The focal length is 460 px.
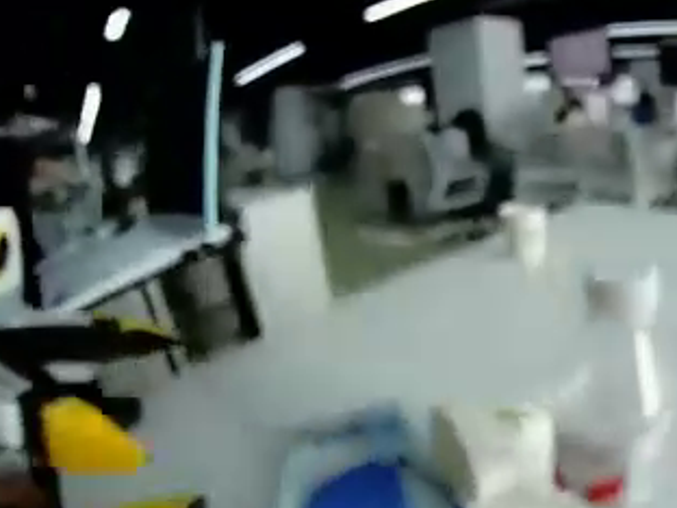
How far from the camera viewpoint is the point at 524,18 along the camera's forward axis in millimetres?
4784

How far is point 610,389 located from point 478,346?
0.318m

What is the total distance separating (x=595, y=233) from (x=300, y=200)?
1469 millimetres

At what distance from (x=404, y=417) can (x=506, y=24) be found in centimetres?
576.3

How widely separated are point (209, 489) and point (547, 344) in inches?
14.22

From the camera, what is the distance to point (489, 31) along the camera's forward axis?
4912 millimetres

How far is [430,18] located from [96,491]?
20.006 feet

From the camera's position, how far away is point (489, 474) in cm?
24.0

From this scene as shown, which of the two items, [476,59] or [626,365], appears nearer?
[626,365]

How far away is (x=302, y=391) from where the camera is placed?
1.507 feet

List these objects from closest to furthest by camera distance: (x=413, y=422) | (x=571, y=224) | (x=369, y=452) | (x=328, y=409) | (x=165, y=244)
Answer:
(x=369, y=452) → (x=413, y=422) → (x=328, y=409) → (x=165, y=244) → (x=571, y=224)

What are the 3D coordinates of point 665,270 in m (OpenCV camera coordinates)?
(0.465, 0.014, 0.546)

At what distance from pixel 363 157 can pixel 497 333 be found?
17.292ft

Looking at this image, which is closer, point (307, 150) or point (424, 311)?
point (424, 311)

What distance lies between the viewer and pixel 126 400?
48.2 cm

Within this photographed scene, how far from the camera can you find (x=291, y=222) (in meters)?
2.061

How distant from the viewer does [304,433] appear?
36.1 centimetres

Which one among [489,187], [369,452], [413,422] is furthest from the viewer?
[489,187]

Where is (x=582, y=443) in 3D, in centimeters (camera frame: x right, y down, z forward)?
(10.2, 8.2, 16.6)

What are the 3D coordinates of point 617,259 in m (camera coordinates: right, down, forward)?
(0.425, 0.001, 0.620)

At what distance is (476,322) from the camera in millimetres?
524

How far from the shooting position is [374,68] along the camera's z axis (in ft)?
18.531
